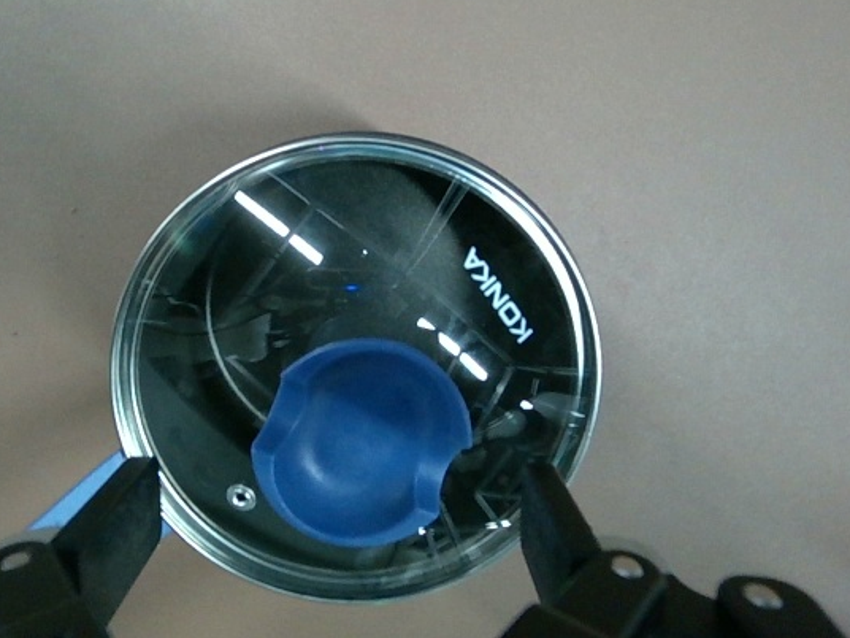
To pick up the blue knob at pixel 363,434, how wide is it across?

5.3 cm

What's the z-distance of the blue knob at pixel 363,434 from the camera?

17.4 cm

